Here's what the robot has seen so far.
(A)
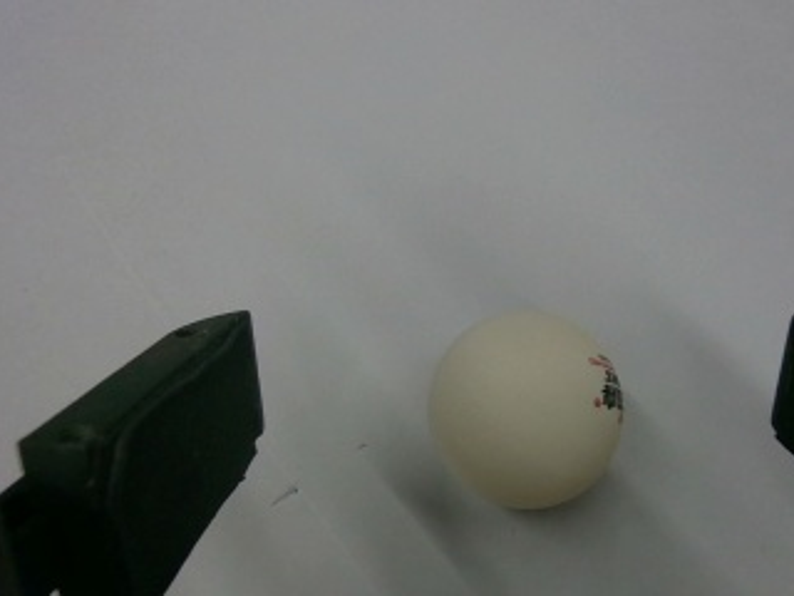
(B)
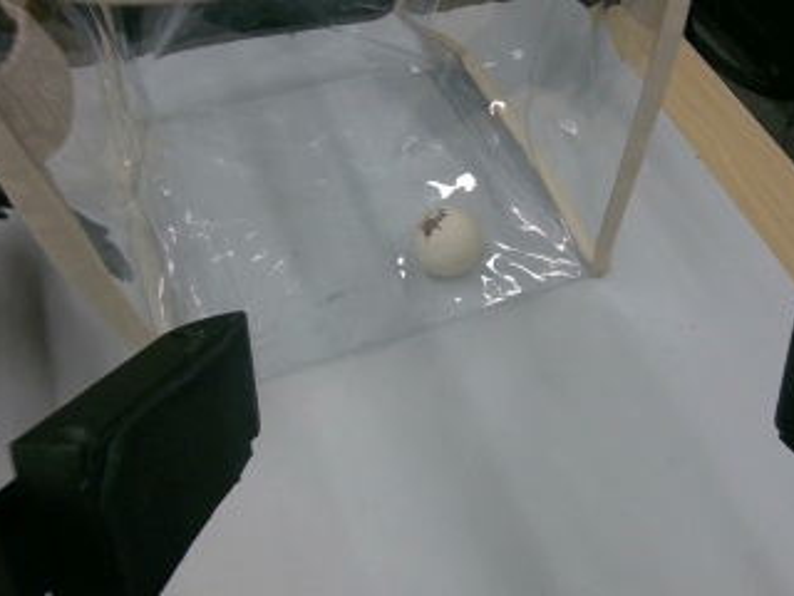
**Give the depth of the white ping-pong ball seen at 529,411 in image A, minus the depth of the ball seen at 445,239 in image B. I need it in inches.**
-8.9 in.

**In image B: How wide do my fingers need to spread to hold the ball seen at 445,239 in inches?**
1.6 in.

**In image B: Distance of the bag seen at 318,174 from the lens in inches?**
13.7 in.

